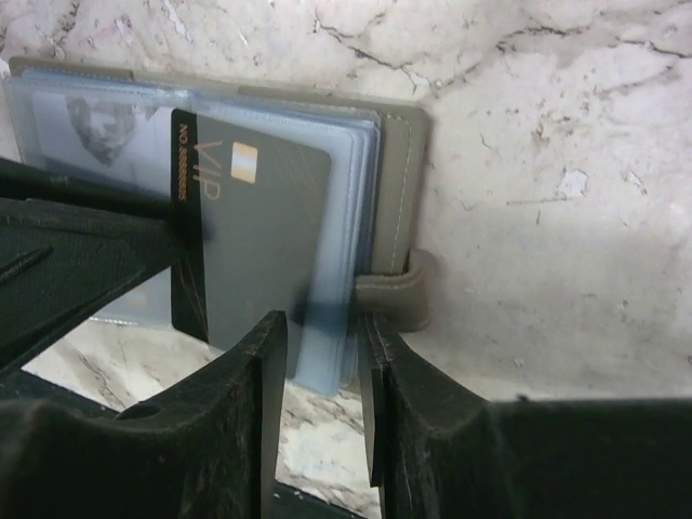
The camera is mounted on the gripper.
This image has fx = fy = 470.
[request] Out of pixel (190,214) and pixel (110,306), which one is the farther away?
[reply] Pixel (110,306)
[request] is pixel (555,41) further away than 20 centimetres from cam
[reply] No
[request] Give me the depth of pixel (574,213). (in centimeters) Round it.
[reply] 12 centimetres
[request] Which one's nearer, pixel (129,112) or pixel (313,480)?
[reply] Pixel (129,112)
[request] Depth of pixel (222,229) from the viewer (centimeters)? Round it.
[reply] 15 centimetres
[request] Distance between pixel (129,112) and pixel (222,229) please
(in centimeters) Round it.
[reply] 5 centimetres
